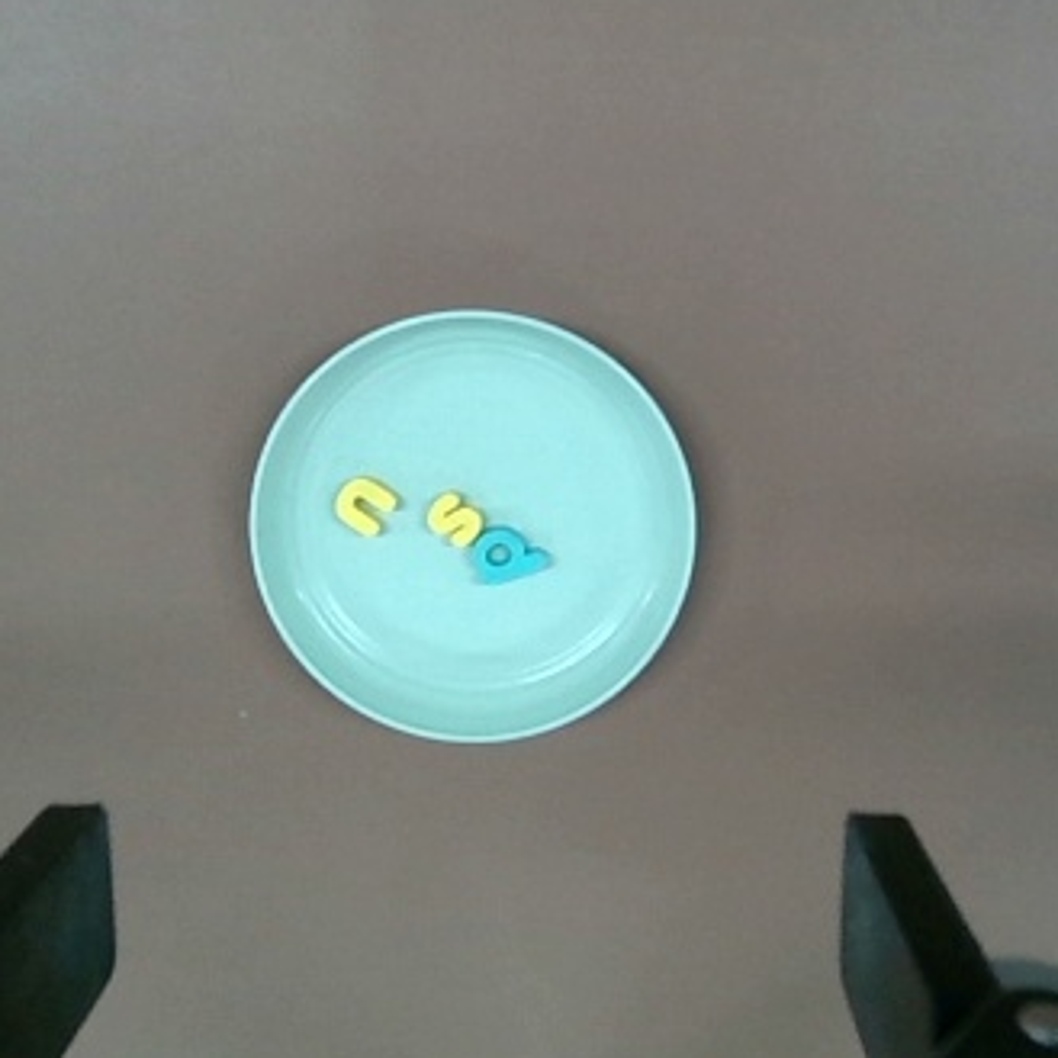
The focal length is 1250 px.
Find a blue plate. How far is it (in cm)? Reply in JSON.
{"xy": [503, 638], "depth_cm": 58.3}
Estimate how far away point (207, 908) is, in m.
0.611
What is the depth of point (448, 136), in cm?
55.3
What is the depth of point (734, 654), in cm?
58.8
